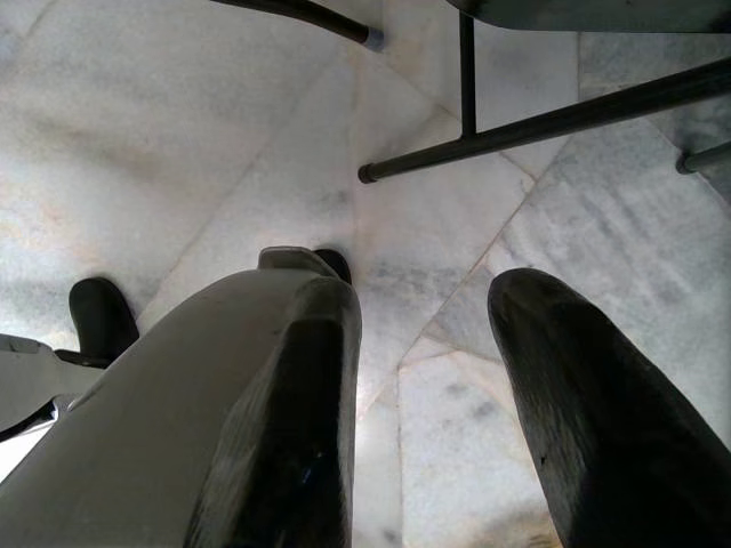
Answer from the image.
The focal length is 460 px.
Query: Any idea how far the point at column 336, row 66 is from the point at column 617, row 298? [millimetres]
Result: 504
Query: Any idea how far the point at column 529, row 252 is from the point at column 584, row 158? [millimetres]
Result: 150
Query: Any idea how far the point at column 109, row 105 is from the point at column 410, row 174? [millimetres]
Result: 405
